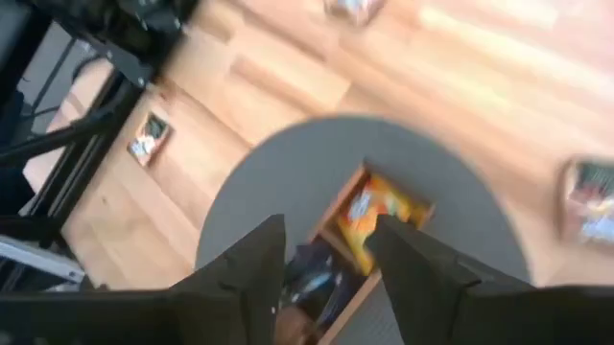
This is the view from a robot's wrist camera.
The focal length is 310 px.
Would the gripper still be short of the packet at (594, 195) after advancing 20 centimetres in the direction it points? no
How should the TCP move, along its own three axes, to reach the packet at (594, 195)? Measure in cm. right 23.4 centimetres, then down 5.2 centimetres, then forward 14.2 centimetres
